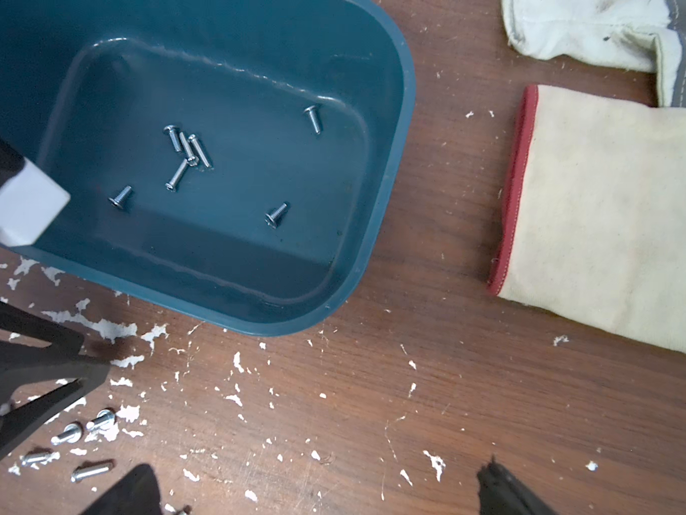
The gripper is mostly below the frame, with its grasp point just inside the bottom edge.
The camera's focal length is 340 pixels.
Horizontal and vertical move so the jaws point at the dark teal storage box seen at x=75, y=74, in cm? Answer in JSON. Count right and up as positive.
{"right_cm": -17.1, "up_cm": 11.1}

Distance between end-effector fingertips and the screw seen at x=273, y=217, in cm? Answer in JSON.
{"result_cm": 16.2}

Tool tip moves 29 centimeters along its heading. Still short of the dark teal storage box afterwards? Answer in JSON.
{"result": false}

